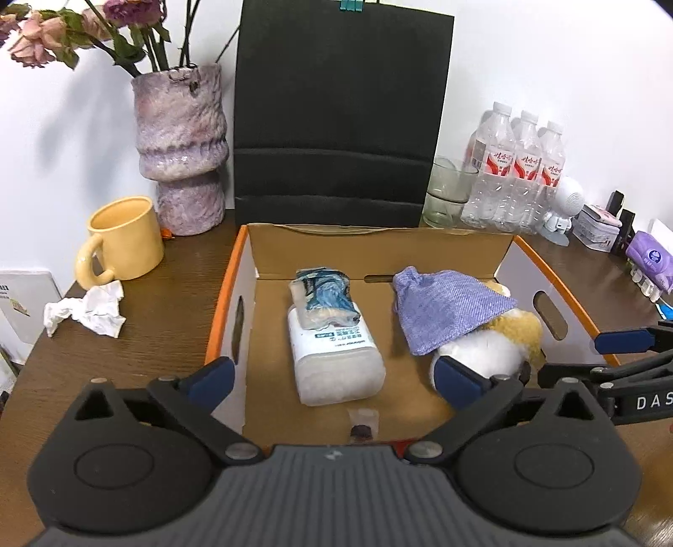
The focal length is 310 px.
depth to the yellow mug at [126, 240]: 314 mm
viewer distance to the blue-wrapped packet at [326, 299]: 244 mm
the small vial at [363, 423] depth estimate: 226 mm
